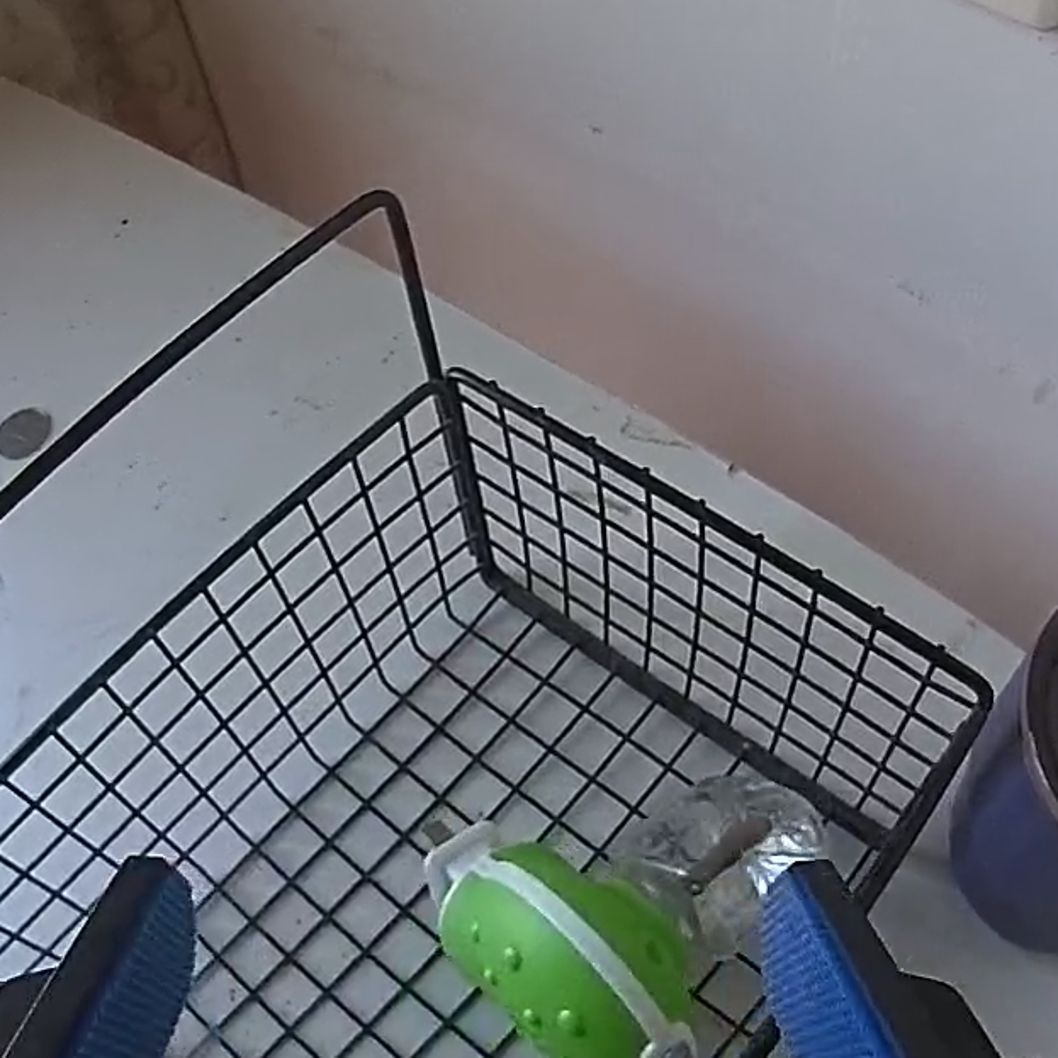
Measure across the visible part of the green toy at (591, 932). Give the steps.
Real span ≈ 3.8 cm
Edges: (510, 1014), (636, 888)
Apparent span = √((636 − 510)² + (1014 − 888)²) = 178 px
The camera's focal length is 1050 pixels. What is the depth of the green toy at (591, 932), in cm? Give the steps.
Distance = focal length × real span ÷ apparent span = 1050 × 3.8 ÷ 178 = 22.4 cm
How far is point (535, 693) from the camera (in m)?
0.305
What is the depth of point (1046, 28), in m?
0.233
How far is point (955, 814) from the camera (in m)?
0.250
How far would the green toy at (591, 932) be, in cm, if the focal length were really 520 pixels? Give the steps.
Distance = focal length × real span ÷ apparent span = 520 × 3.8 ÷ 178 = 11.1 cm
